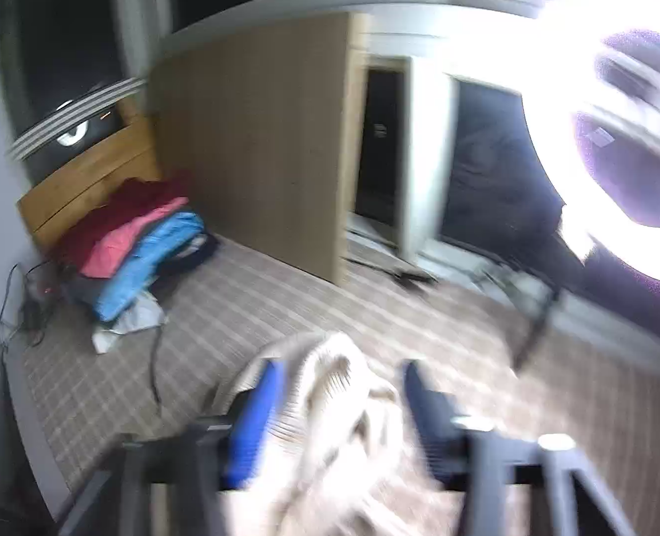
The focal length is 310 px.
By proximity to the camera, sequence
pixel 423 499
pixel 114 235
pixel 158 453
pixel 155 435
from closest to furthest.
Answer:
pixel 158 453
pixel 423 499
pixel 155 435
pixel 114 235

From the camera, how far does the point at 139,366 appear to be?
363 millimetres

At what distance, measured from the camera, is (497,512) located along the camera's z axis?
0.041 meters

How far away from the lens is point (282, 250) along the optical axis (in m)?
0.498

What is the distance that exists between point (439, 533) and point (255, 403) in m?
0.261

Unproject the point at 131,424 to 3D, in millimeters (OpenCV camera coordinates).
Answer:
(-261, 198, 297)

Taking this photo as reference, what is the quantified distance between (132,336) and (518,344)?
1.825 ft

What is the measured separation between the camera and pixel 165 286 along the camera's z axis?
475 millimetres

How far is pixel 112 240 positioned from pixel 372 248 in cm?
41.1

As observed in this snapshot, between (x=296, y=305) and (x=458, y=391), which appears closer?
(x=458, y=391)

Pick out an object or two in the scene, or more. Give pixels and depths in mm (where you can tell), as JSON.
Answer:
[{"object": "wooden panel", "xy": [259, 154], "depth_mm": 430}, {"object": "ring light", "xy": [637, 144]}, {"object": "cable", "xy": [152, 371]}, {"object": "cream garment", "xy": [339, 427]}, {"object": "wooden headboard", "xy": [91, 179]}]

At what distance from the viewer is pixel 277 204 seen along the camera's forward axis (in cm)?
45.8

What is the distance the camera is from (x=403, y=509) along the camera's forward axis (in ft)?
0.716

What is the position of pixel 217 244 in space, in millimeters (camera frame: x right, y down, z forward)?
(-208, -46, 541)

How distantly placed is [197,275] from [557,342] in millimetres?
562

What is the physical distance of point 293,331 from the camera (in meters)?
0.388

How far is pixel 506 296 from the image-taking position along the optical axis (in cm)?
38.3

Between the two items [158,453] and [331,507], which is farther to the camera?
[331,507]
